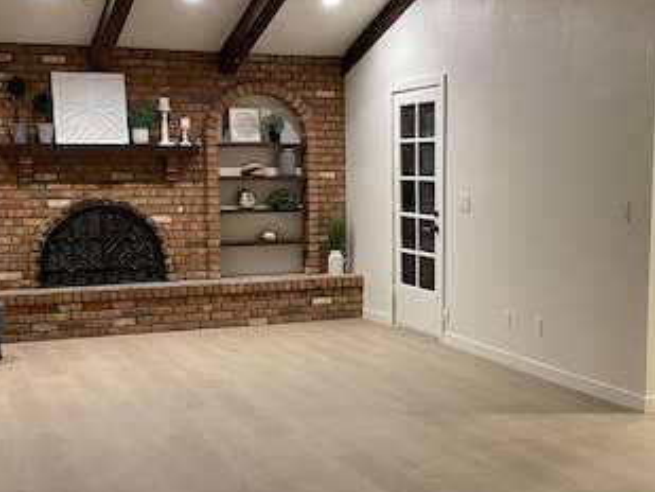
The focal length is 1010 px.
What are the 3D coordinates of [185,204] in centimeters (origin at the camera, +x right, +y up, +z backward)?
(-123, 35, -901)

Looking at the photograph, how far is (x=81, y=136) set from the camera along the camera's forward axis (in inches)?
336

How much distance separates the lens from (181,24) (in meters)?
8.43

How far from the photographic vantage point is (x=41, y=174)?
860 centimetres

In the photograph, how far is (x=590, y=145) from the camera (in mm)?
5753

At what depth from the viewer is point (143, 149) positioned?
865 centimetres

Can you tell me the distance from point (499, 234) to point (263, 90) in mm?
3268

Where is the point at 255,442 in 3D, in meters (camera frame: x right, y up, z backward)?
(-0.35, -0.96, -4.92)

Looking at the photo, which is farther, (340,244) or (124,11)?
(340,244)

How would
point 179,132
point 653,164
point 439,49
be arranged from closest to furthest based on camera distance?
1. point 653,164
2. point 439,49
3. point 179,132

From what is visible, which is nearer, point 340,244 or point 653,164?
point 653,164

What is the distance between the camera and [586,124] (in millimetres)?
5787

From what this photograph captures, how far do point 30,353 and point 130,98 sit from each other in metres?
2.47

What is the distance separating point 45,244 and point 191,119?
5.41 ft

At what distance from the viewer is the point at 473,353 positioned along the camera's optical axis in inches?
279

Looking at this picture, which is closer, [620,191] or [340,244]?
[620,191]

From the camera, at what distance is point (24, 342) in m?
8.03

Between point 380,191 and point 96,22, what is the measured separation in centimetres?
263

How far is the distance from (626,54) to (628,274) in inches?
46.6

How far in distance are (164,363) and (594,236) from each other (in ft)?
10.1

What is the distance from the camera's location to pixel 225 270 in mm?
9373

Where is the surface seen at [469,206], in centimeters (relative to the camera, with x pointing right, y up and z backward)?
(100, 27, -711)

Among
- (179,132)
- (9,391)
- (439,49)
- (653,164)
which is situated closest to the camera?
(653,164)
